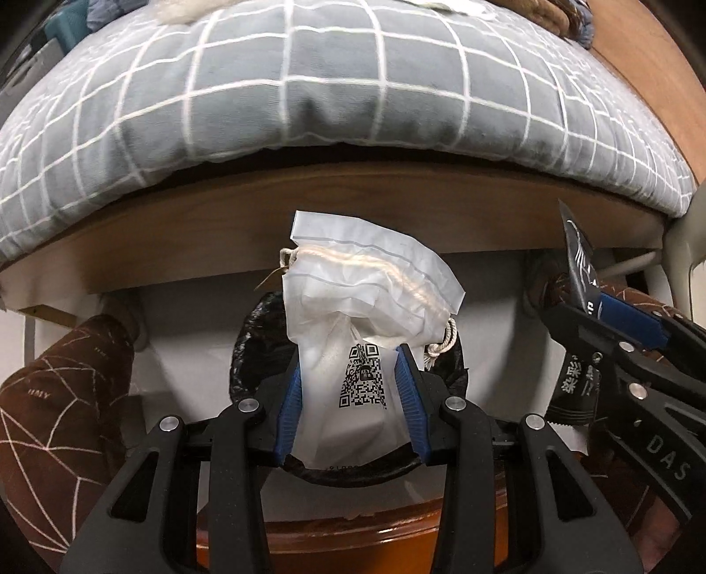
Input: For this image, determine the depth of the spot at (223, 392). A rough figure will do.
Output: 51 cm
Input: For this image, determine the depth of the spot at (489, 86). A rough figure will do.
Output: 11 cm
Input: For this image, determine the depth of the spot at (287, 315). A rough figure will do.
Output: 11 cm
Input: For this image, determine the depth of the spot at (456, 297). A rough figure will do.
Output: 15 cm
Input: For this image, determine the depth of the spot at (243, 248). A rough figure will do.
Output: 27 cm
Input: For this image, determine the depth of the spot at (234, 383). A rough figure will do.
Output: 28 cm
